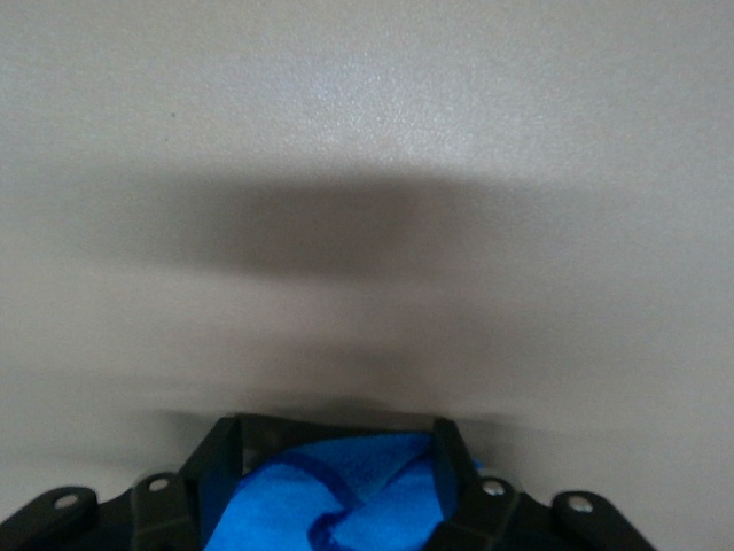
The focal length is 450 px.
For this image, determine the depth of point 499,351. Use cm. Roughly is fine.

Approx. 15 centimeters.

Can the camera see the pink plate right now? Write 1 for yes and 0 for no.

0

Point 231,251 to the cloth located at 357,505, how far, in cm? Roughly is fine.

Approx. 10 centimeters.

